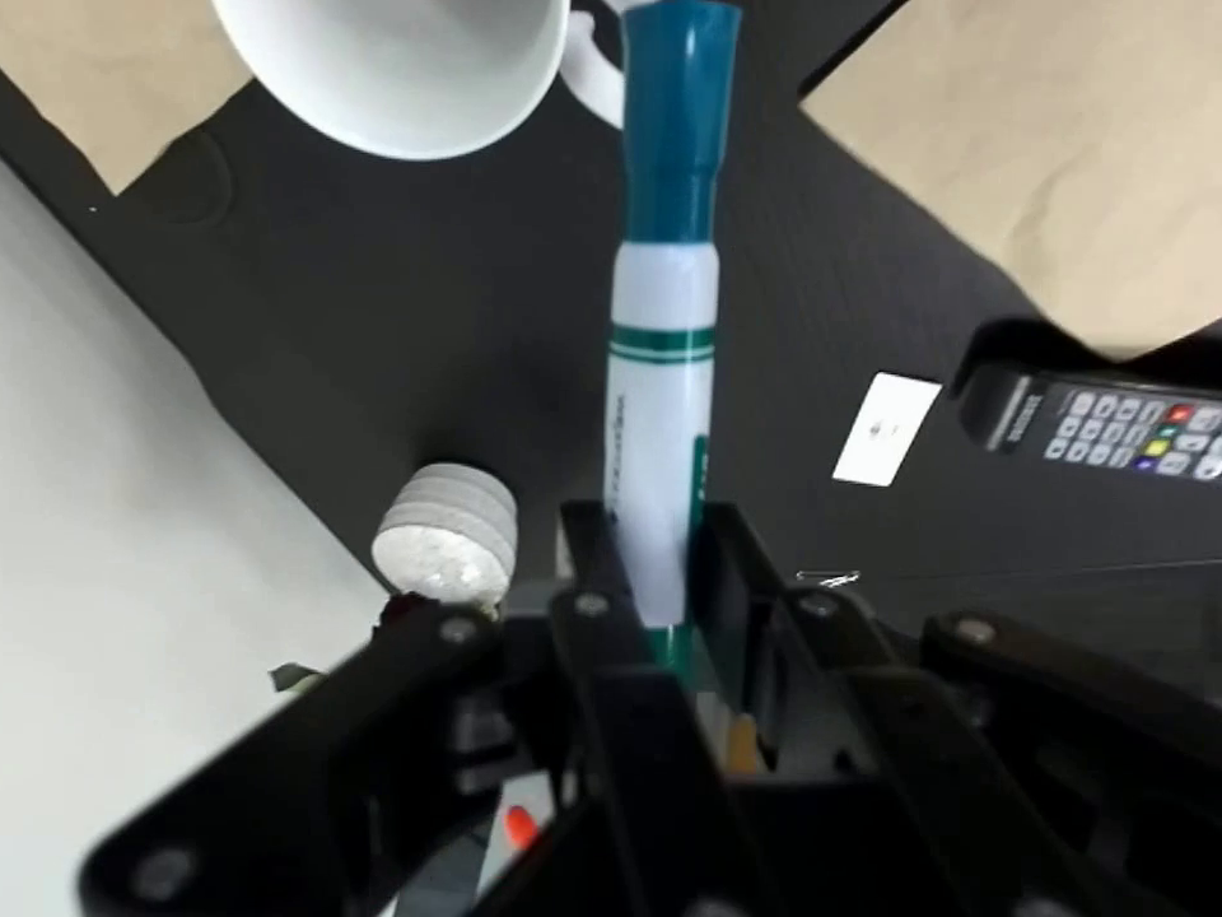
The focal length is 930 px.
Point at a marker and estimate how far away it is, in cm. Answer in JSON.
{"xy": [661, 299], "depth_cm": 14.9}
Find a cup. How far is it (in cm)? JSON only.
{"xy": [409, 77], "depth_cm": 26.1}
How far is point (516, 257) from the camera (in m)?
0.398
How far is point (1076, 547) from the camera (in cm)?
45.6
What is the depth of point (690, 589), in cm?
16.3
